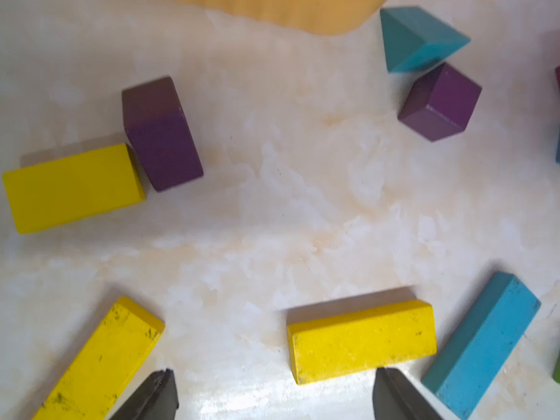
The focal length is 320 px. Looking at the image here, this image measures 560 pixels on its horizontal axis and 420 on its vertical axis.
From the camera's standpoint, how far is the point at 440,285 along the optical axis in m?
0.22

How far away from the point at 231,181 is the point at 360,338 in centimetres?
11.6

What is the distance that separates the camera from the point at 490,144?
0.23 metres

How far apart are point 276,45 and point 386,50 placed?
0.242ft

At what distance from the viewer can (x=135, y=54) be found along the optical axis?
0.592 feet

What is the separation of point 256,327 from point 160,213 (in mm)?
86

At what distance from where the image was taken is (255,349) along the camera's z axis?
7.60 inches

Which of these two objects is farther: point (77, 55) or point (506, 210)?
point (506, 210)

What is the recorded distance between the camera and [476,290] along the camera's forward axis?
0.23 m

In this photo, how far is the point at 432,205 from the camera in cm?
21.9

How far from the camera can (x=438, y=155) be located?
22.0 centimetres

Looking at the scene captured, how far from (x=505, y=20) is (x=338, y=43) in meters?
0.13

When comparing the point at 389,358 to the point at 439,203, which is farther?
the point at 439,203

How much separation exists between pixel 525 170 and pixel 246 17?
0.22m

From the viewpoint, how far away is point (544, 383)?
23.5cm

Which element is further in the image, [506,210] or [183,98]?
[506,210]

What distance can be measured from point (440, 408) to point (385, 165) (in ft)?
0.52

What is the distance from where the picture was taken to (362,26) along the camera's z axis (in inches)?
8.28

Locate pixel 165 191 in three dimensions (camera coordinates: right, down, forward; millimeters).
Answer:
(-66, -10, 183)

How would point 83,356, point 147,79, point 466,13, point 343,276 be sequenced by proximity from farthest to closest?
point 466,13 → point 343,276 → point 147,79 → point 83,356

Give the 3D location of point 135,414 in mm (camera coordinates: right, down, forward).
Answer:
(-33, 43, 72)

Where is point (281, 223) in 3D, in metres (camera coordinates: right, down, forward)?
(0.001, 0.008, 0.197)

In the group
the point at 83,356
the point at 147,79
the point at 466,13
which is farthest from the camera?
the point at 466,13
